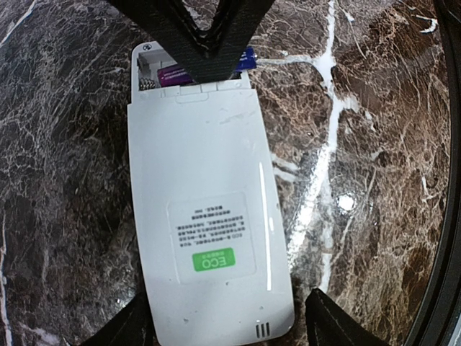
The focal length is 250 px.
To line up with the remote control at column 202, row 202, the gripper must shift left.
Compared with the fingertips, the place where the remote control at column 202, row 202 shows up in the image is higher.
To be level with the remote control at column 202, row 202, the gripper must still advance 1.4 centimetres.
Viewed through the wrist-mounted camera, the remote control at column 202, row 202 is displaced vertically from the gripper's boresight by 4.2 centimetres up.
